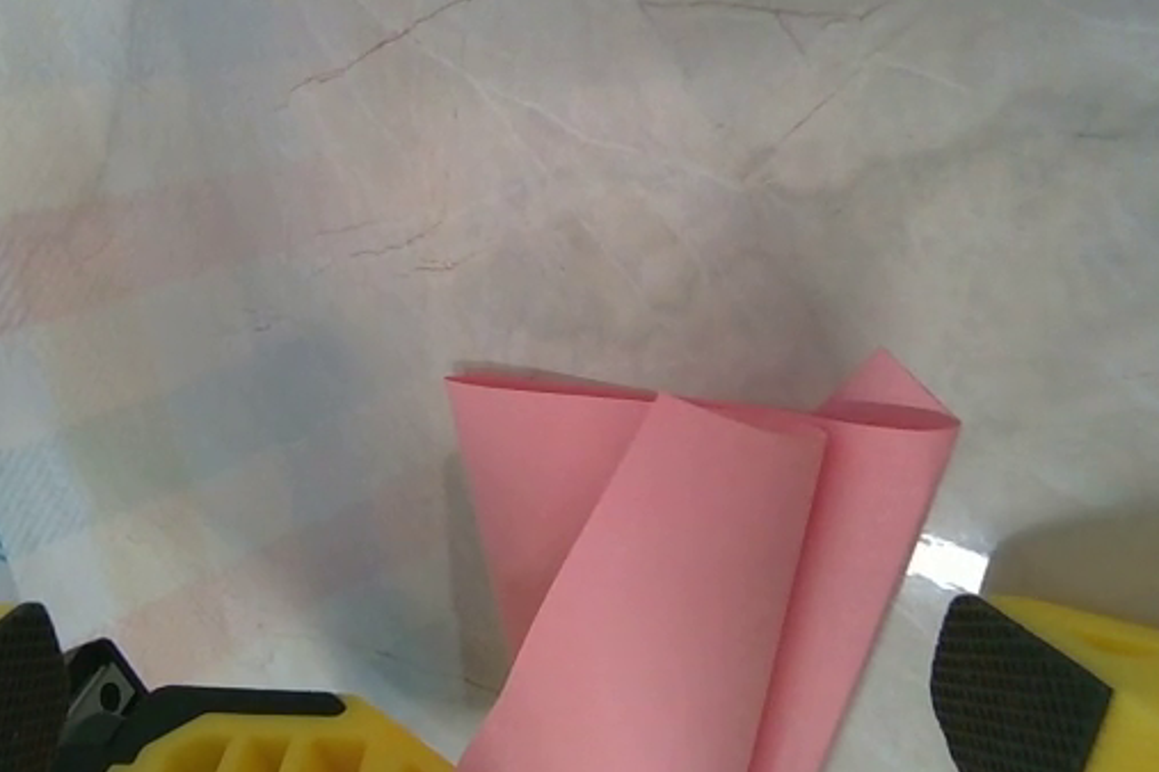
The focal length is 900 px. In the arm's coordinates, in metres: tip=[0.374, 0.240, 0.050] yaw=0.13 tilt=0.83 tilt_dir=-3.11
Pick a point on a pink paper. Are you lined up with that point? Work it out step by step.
Pink paper: at (700, 556)
Where the gripper would land if it went straight down: (670, 527)
Gap right in the image ≈ 0.005 m
Gap up in the image ≈ -0.003 m
Image right, in the arm's axes = (cos(yaw), sin(yaw)) = (cos(0.13), sin(0.13)) = (0.992, 0.130)
Image up, in the arm's axes = (-sin(yaw), cos(yaw)) = (-0.130, 0.992)
Move = gap right × image right + gap up × image up = 0.005 × (0.992, 0.130) + (-0.003) × (-0.130, 0.992) = (0.005, -0.002) m
Target = tip + move = (0.374, 0.240) + (0.005, -0.002) = (0.379, 0.238) m
Distance to move = √(0.005² + (-0.002)²) = 0.005 m
Lined up (within 0.02 m)? 0.005 < 0.02, so yes
